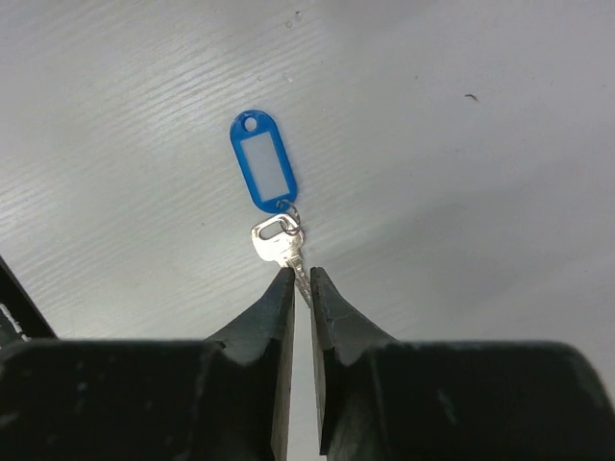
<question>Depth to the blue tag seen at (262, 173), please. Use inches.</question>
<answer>6.9 in</answer>
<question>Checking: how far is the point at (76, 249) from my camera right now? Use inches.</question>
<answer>7.5 in</answer>
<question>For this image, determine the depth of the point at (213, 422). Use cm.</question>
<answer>4.4 cm</answer>
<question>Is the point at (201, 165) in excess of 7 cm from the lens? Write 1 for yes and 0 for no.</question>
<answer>1</answer>
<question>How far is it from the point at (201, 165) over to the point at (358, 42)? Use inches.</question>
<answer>3.5 in</answer>
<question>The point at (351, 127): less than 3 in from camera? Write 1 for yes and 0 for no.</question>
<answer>0</answer>
